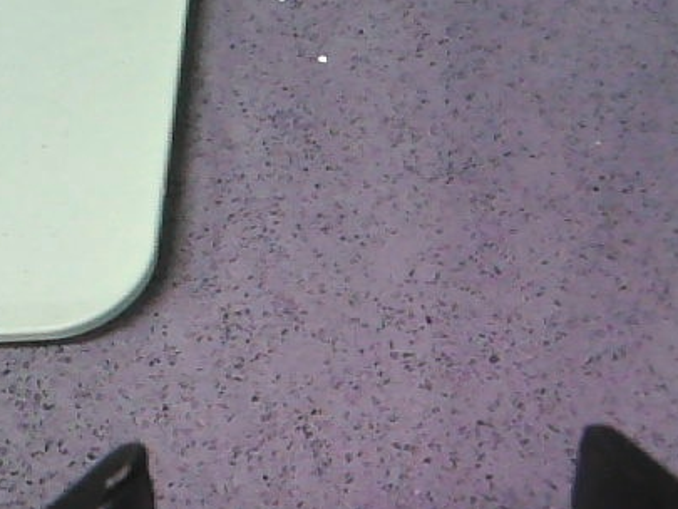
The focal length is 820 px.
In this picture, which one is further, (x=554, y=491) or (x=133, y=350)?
(x=133, y=350)

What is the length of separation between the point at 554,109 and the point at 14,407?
240 millimetres

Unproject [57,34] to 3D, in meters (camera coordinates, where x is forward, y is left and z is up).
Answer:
(0.391, 0.131, 0.102)

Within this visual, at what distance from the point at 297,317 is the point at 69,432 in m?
0.086

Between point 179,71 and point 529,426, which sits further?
point 179,71

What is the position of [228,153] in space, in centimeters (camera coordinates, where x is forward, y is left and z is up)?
(34.6, 4.6, 4.2)

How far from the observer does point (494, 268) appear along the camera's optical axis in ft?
0.996

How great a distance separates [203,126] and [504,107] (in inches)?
5.06

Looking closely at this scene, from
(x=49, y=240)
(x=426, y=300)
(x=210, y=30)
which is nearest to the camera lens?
(x=426, y=300)

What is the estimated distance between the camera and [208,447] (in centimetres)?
27.1

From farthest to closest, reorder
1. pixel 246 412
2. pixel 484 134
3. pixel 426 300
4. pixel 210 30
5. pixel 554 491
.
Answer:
pixel 210 30 → pixel 484 134 → pixel 426 300 → pixel 246 412 → pixel 554 491

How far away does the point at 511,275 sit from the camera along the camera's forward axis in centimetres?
30.2

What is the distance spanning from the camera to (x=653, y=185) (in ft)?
1.055

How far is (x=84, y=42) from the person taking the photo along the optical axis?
38.7 cm

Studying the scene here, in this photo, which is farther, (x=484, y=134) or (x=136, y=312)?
(x=484, y=134)

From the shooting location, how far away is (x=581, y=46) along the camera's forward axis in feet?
1.210

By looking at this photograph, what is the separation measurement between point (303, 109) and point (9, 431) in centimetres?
17.3

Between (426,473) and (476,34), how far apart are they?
0.686 ft

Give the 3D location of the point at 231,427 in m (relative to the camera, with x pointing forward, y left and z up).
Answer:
(0.274, 0.036, -0.058)

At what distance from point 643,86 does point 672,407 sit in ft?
0.491

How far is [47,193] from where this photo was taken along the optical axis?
13.19 inches

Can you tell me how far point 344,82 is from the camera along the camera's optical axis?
36.5cm

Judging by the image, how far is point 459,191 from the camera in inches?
12.82
